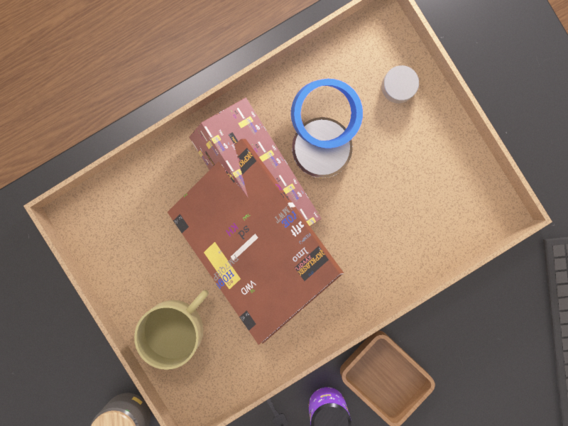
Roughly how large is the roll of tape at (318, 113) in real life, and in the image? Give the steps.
Real size ≈ 9.7 cm
Opposite edges: (290, 113), (362, 113)
Size in the image = 362 − 290 = 72 px
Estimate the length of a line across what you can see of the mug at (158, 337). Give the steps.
Real size ≈ 9.6 cm
Opposite edges: (135, 344), (202, 325)
Size in the image = √((202 − 135)² + (344 − 325)²) = 70 px
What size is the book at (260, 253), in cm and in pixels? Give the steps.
Real size ≈ 23.0 cm
Opposite edges: (203, 175), (301, 309)
Size in the image = √((301 − 203)² + (309 − 175)²) = 166 px
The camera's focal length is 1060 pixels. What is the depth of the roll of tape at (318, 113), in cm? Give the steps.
Depth = focal length × real size ÷ size in the image = 1060 × 9.7 ÷ 72 = 142.8 cm
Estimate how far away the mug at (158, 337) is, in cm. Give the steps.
Depth = focal length × real size ÷ size in the image = 1060 × 9.6 ÷ 70 = 145.4 cm
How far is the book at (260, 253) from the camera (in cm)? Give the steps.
Depth = focal length × real size ÷ size in the image = 1060 × 23.0 ÷ 166 = 146.9 cm
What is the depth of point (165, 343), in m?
1.514
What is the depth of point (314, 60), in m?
1.518
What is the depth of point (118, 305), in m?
1.518
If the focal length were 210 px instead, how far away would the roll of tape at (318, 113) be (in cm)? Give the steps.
Depth = focal length × real size ÷ size in the image = 210 × 9.7 ÷ 72 = 28.3 cm
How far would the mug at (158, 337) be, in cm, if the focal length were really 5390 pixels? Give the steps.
Depth = focal length × real size ÷ size in the image = 5390 × 9.6 ÷ 70 = 739.2 cm
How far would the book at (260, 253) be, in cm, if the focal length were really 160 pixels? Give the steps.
Depth = focal length × real size ÷ size in the image = 160 × 23.0 ÷ 166 = 22.2 cm
